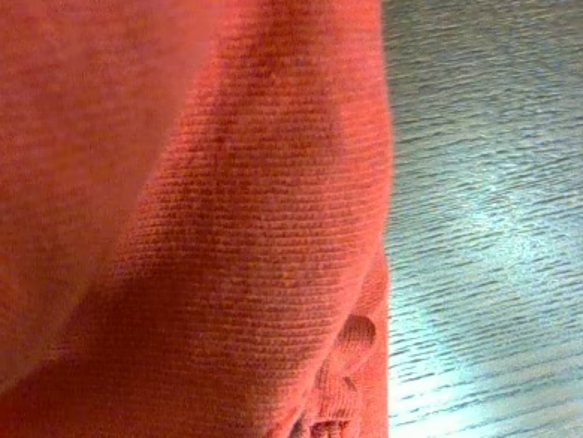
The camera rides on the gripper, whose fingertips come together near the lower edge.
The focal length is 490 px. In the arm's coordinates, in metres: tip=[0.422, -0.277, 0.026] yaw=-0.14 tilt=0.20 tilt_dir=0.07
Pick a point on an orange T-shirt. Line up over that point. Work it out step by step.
Orange T-shirt: at (72, 172)
Where the gripper would land: (208, 344)
Offset right in the image ≈ -0.025 m
Offset up in the image ≈ 0.048 m
Image right, in the arm's axes = (cos(yaw), sin(yaw)) = (cos(-0.14), sin(-0.14)) = (0.990, -0.140)
Image up, in the arm's axes = (-sin(yaw), cos(yaw)) = (0.140, 0.990)
Move = offset right × image right + offset up × image up = -0.025 × (0.990, -0.140) + 0.048 × (0.140, 0.990) = (-0.018, 0.051) m
Goal = tip + move = (0.422, -0.277) + (-0.018, 0.051) = (0.404, -0.226) m
Distance to move = √((-0.018)² + 0.051²) = 0.054 m
Already lined up (within 0.02 m)? 0.054 ≥ 0.02, so no
